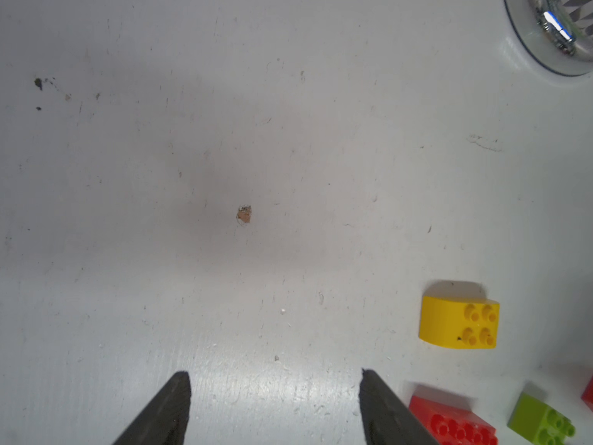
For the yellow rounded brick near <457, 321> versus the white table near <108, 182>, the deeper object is the yellow rounded brick.
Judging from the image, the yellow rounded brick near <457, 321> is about 2.3in long.
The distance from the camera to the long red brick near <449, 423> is 7.6in.
